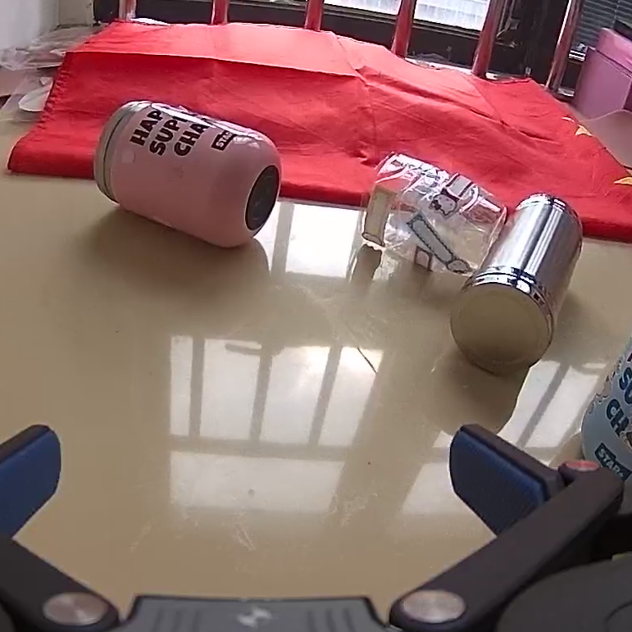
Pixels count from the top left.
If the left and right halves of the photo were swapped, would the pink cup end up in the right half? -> Yes.
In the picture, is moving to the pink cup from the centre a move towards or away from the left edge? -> Towards.
